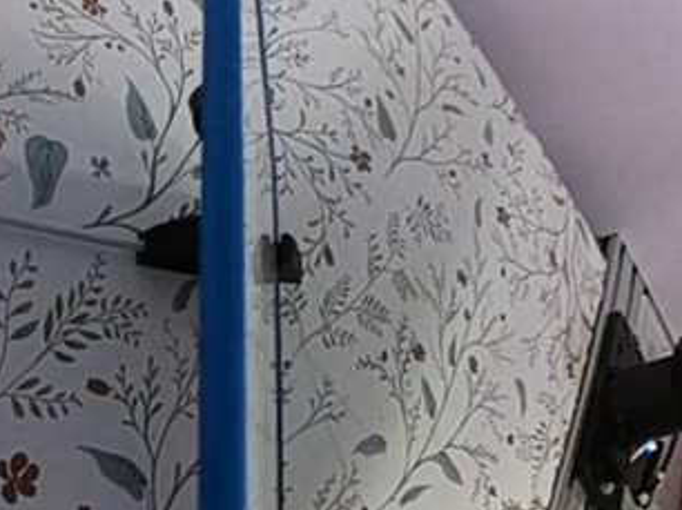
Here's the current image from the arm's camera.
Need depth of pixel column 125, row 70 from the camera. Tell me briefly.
Seen from the camera, pixel column 125, row 70 lies at a depth of 0.330 m.
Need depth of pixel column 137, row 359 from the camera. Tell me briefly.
Seen from the camera, pixel column 137, row 359 lies at a depth of 0.283 m.
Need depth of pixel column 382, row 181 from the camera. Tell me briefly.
Seen from the camera, pixel column 382, row 181 lies at a depth of 0.452 m.
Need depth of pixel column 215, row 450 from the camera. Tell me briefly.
Seen from the camera, pixel column 215, row 450 lies at a depth of 0.086 m.
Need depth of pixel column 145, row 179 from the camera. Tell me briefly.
Seen from the camera, pixel column 145, row 179 lies at a depth of 0.317 m.
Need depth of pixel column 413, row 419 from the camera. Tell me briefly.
Seen from the camera, pixel column 413, row 419 lies at a depth of 0.400 m.
